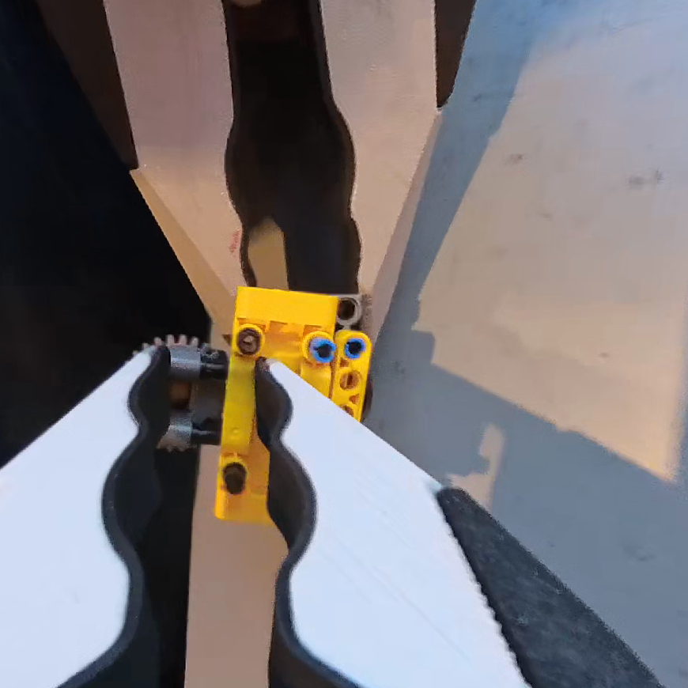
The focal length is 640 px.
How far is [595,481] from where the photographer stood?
6.56 inches

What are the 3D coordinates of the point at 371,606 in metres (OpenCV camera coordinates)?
(0.003, 0.032, 0.075)

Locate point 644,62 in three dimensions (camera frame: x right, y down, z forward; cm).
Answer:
(6.6, -6.3, 17.8)

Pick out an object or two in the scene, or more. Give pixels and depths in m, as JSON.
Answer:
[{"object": "yellow beam", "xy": [240, 410], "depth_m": 0.148}]

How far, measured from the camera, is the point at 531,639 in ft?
0.246

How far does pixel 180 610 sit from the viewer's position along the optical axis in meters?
0.225

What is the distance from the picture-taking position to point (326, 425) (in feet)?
0.366

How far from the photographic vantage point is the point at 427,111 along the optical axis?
15.9 cm

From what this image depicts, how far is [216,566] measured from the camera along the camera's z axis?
0.216m

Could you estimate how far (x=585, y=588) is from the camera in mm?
163

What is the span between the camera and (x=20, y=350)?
7.30 inches
